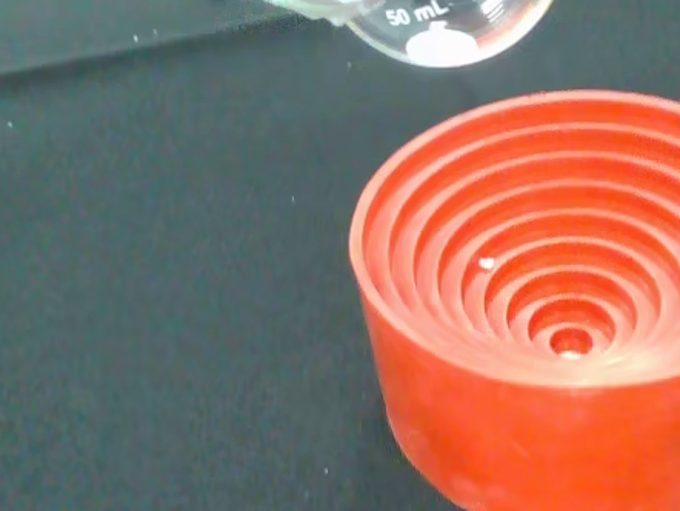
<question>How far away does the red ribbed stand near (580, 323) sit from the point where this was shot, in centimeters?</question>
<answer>22.6</answer>
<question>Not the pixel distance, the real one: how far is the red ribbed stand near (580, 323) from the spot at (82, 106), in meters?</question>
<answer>0.219</answer>
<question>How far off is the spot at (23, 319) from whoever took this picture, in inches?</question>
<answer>11.0</answer>
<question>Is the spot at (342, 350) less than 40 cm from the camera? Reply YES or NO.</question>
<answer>YES</answer>
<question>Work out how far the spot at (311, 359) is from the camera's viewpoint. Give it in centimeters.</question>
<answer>24.8</answer>
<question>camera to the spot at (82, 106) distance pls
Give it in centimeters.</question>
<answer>36.2</answer>
